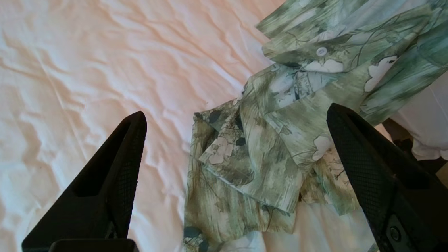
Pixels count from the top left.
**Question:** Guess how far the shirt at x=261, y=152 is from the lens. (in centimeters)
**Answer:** 39.7 cm

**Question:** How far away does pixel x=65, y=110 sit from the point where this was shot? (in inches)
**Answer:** 15.3 in

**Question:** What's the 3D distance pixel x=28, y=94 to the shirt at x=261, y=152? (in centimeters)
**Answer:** 36.9 cm

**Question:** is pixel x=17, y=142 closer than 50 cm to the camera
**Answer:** yes

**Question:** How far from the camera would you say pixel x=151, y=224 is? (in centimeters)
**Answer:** 35.5 cm

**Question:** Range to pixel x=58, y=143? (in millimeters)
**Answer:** 365 mm

